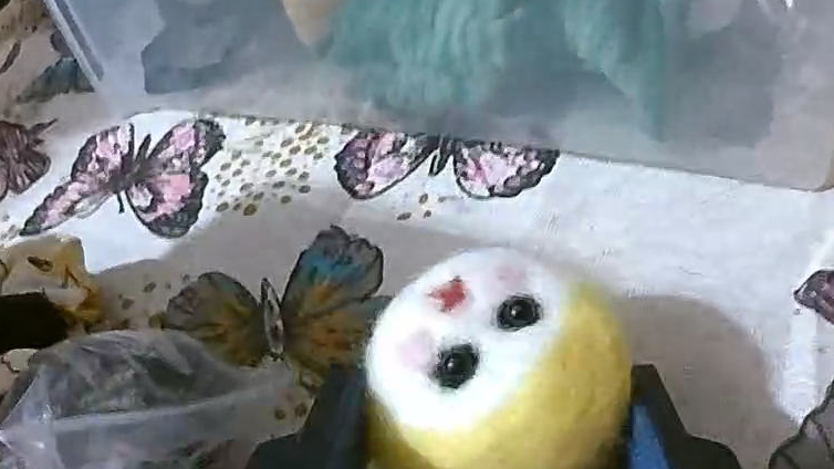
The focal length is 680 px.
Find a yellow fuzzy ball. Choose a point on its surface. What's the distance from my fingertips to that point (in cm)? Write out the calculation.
Where the fingertips would meet: at (495, 407), depth ~ 12.9 cm
Yellow fuzzy ball: at (497, 366), depth ~ 10.2 cm
Ahead = object depth - fingertip depth = 10.2 - 12.9 = -2.7 cm
Right of the fingertips ~ 0.0 cm
Down from the fingertips ~ -1.4 cm
Distance = sqrt(ahead**2 + right**2 + down**2) = sqrt((-2.7)**2 + 0.0**2 + (-1.4)**2) = 3.0 cm
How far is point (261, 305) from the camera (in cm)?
16.3
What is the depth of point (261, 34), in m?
0.183
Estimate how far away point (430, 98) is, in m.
0.184
